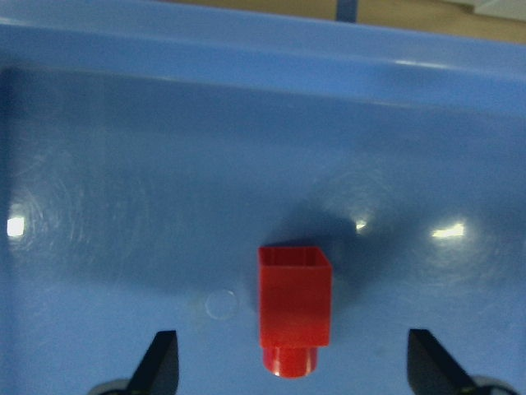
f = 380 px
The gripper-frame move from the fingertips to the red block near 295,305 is 0.1 cm right, 1.2 cm up and 0.3 cm forward.
